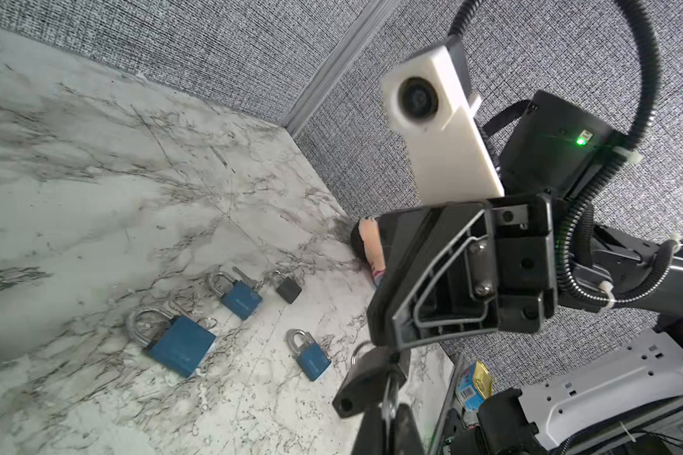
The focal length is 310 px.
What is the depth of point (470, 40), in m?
0.695
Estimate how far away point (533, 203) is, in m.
0.165
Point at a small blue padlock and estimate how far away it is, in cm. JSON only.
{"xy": [308, 354], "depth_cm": 38.6}
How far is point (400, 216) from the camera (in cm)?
18.2
